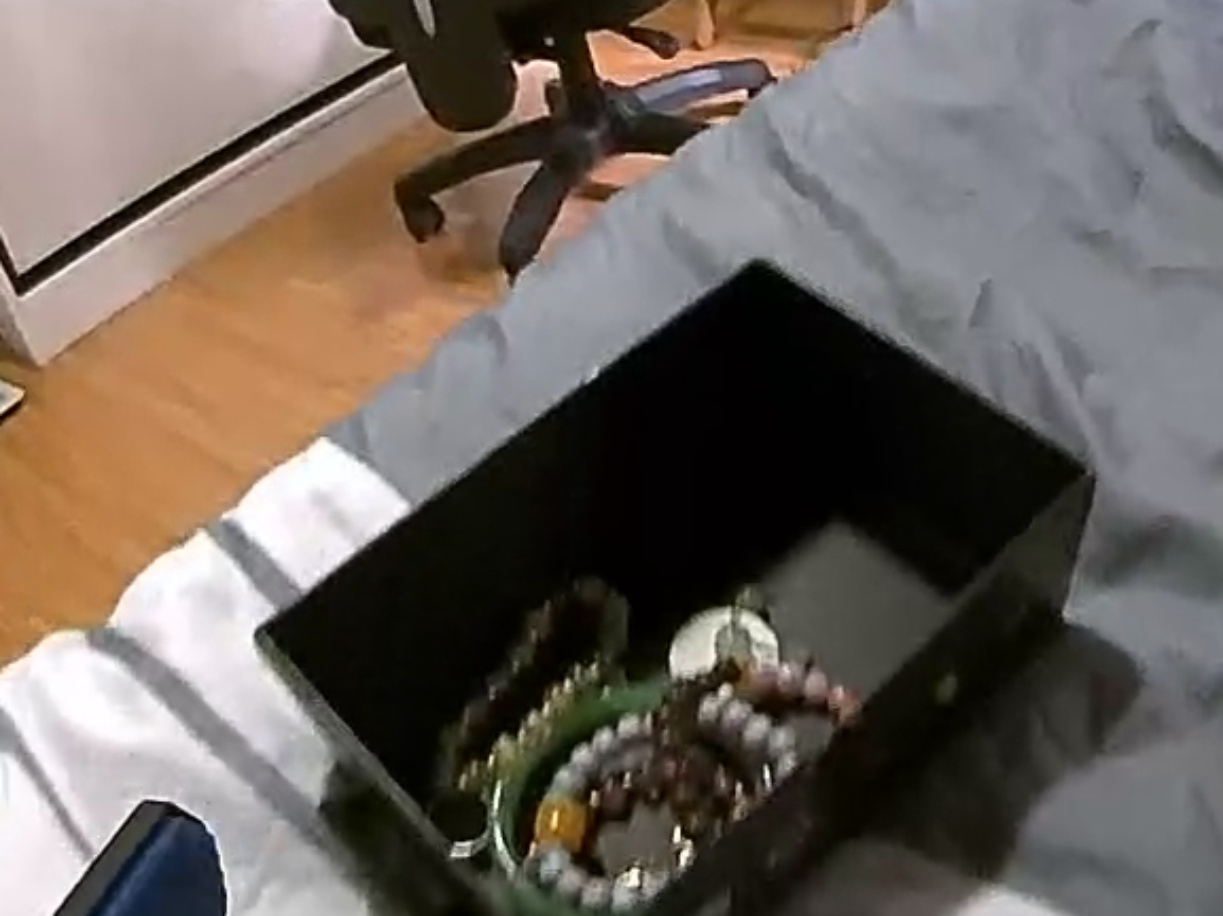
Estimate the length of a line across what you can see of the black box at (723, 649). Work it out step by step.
Physical size: about 12.6 cm
Opposite edges: (515, 432), (864, 795)
Apparent size = sqrt((864 - 515)^2 + (795 - 432)^2) = 504 px
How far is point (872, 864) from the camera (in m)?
0.31
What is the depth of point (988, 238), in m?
0.45
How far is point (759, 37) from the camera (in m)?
2.24
